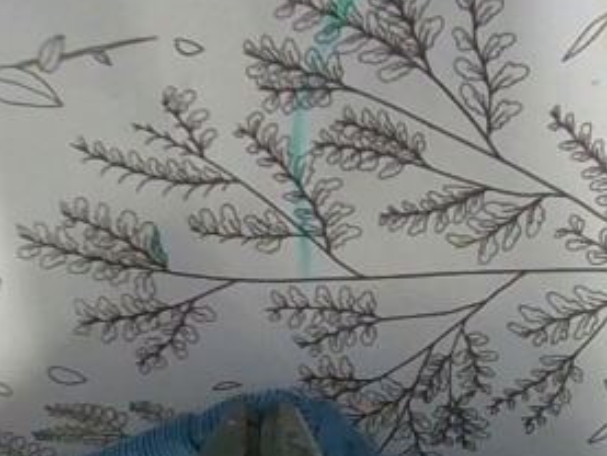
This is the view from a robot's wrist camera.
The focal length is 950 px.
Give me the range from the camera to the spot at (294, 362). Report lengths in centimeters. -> 16.7 cm
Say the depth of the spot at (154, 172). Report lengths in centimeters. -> 15.5 cm
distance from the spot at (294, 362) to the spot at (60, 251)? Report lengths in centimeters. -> 4.5 cm
